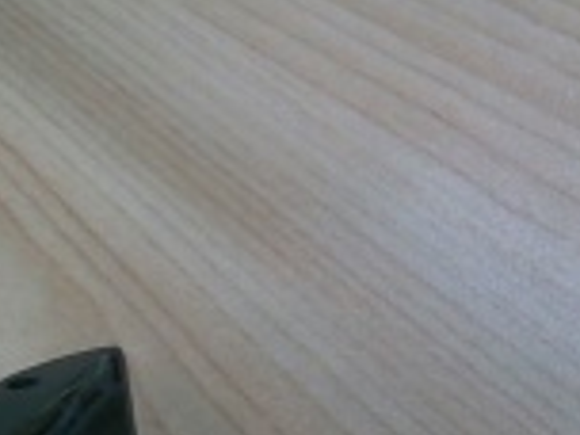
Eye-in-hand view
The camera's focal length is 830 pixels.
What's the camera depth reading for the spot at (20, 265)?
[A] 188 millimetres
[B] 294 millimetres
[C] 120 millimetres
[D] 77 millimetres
[C]
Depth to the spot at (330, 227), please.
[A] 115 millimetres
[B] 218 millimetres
[A]
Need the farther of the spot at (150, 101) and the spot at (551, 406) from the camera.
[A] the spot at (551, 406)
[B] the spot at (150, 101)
[B]
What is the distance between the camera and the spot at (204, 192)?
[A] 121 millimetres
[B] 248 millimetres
[A]
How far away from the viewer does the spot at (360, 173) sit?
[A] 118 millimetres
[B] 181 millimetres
[A]
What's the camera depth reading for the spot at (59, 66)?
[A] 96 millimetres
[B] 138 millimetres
[B]
